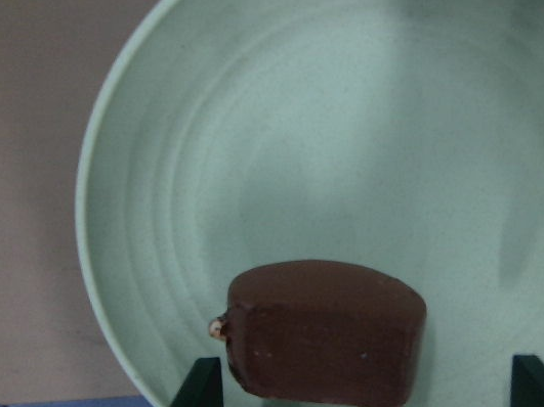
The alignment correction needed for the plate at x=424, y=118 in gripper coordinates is 21 mm right and 84 mm up.
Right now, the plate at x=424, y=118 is 88 mm from the gripper tips.
